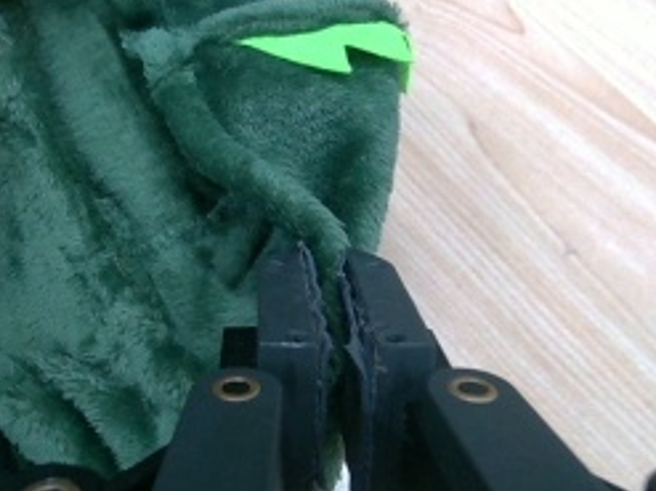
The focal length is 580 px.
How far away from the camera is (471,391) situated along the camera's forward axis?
72 mm

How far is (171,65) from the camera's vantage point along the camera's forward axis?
0.106 m

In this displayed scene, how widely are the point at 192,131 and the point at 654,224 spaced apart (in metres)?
0.172

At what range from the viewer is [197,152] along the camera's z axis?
99 millimetres

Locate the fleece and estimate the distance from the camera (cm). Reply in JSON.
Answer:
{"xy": [43, 232], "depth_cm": 12.5}

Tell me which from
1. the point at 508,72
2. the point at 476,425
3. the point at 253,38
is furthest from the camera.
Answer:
the point at 508,72

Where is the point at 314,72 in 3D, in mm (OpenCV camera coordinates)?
(-3, -31, 104)

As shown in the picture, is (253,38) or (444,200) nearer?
(253,38)

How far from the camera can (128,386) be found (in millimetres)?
116

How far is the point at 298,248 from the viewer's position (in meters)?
0.093

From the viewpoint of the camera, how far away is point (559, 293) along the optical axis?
0.192 m

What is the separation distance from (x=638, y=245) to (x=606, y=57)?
8.1 cm

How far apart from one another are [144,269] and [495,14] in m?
0.187

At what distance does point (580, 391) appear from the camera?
180 mm

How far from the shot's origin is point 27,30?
0.426 ft

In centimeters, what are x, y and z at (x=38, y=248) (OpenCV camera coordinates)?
(-6.6, 0.1, 12.6)

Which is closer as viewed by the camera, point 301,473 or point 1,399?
point 301,473

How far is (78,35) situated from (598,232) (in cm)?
17.1
